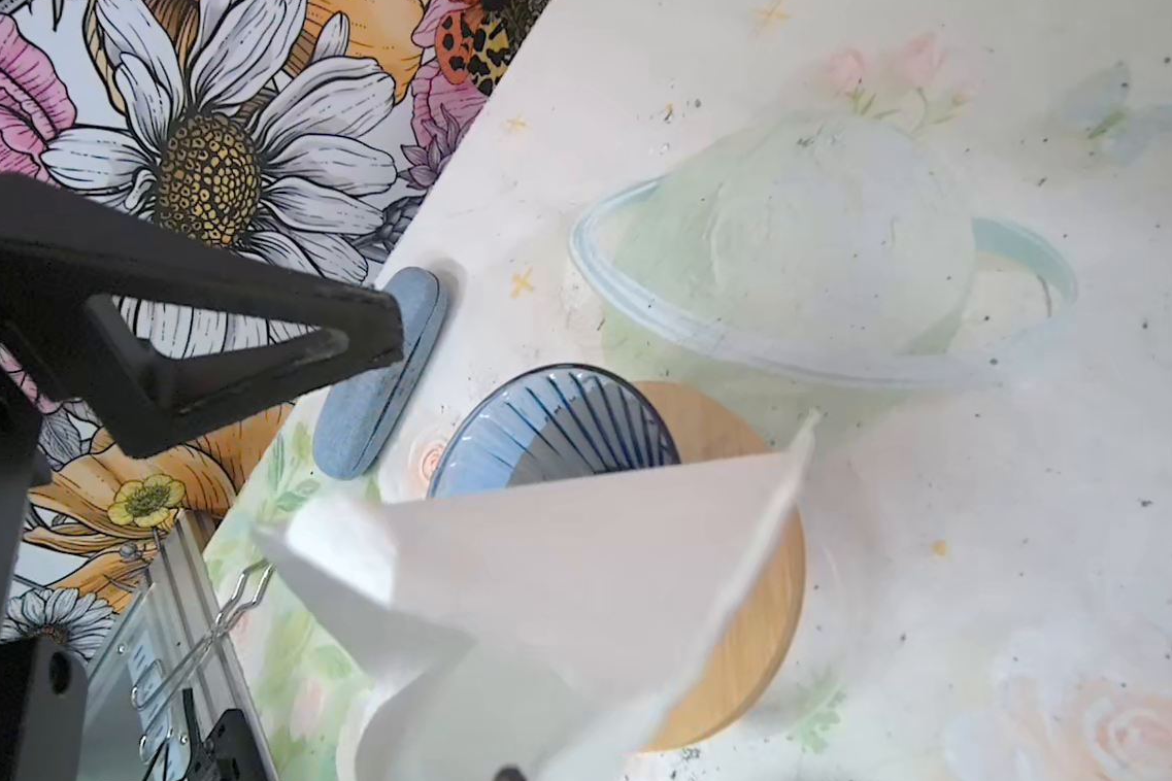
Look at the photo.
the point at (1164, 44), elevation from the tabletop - 0.0 cm
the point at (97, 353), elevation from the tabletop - 28.5 cm
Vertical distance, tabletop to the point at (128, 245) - 29.2 cm
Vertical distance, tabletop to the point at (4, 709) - 28.6 cm
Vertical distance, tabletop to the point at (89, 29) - 23.4 cm
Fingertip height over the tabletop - 25.3 cm
